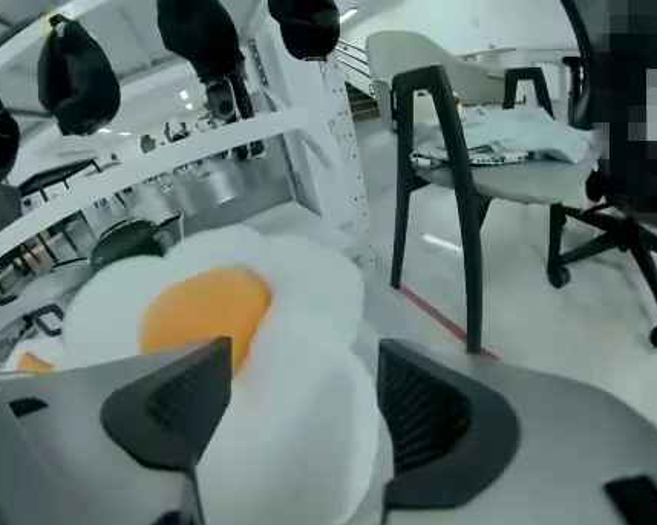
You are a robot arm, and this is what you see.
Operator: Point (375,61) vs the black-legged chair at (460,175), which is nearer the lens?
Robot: black-legged chair at (460,175)
